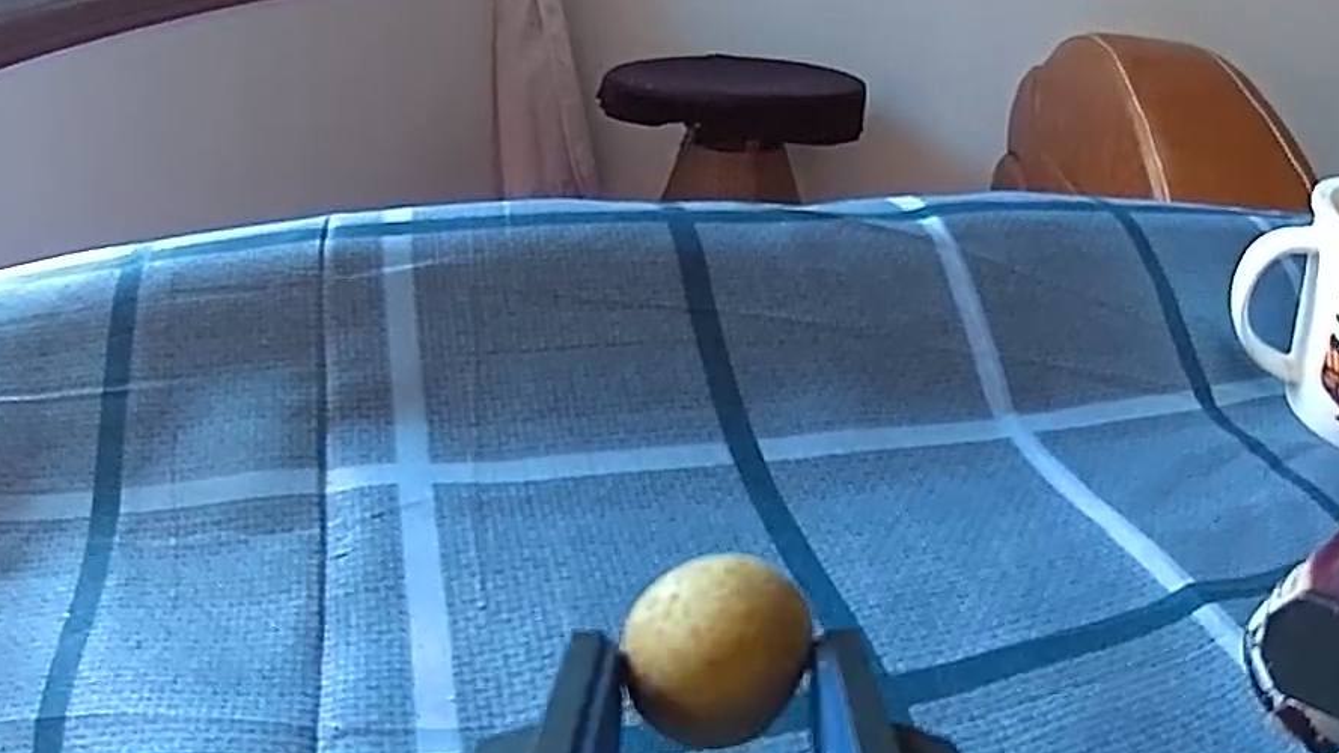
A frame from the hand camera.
For my lab report, what is the width of the small round yellow-brown fruit at (719, 643)?
Answer: 0.9 in
